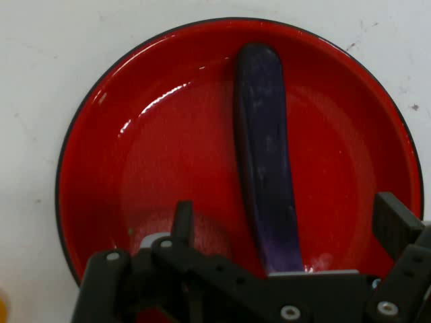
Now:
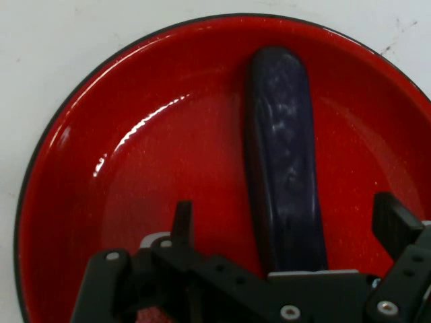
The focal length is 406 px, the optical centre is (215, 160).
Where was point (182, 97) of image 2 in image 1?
[185, 85]
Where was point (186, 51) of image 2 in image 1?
[187, 48]
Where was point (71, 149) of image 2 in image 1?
[97, 125]
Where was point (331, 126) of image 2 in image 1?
[305, 107]
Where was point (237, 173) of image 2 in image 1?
[228, 145]
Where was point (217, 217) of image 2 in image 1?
[212, 180]
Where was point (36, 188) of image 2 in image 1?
[70, 153]
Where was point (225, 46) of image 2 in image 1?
[218, 43]
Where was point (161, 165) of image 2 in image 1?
[168, 140]
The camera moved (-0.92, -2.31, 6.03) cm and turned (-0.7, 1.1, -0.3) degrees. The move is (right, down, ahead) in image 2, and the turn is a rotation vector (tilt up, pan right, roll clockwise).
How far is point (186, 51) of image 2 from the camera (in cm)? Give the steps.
Same point in image 1: (187, 48)
Lens distortion: small
Corrected for the turn = (187, 48) rotated by (0.7, -1.1, 0.3) degrees = (180, 42)
Parallax in y = 42 − 51 = -9 px, too small to triangulate
Depth ≈ 24.5 cm
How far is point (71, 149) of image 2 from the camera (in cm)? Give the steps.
Same point in image 1: (97, 125)
Lens distortion: small
Corrected for the turn = (97, 125) rotated by (0.7, -1.1, 0.3) degrees = (89, 119)
Parallax in y = 119 − 149 = -30 px
Pixels from centre = 119 − 160 = -41 px
Depth = (focal length × move down − pixels from centre × move ahead) / parallax = (406 × (-2.31) − (-41) × 6.03) / (-30) = (-937.86 − (-247.23)) / (-30) = -690.63 / (-30) = 23.0 cm
